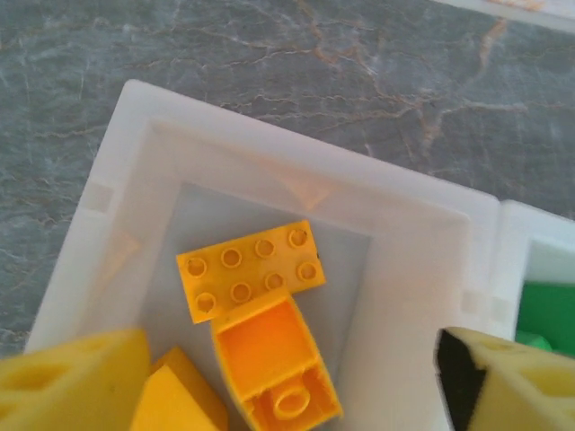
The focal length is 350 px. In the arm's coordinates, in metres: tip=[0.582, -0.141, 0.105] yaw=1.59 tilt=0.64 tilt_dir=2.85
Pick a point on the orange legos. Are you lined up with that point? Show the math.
Orange legos: at (252, 269)
Spot straight below the gripper: (267, 326)
Gap right in the picture ~ -0.004 m
Gap up in the picture ~ 0.021 m
Picture right, in the arm's axes = (cos(yaw), sin(yaw)) = (cos(1.59), sin(1.59)) = (-0.019, 1.000)
Picture up, in the arm's axes = (-sin(yaw), cos(yaw)) = (-1.000, -0.019)
Move = gap right * picture right + gap up * picture up = -0.004 * (-0.019, 1.000) + 0.021 * (-1.000, -0.019) = (-0.021, -0.004) m
New position = tip + move = (0.582, -0.141) + (-0.021, -0.004) = (0.561, -0.145) m
Length of the move = sqrt((-0.021)**2 + (-0.004)**2) = 0.021 m
Lined up (within 0.02 m)? 0.021 >= 0.02, so no
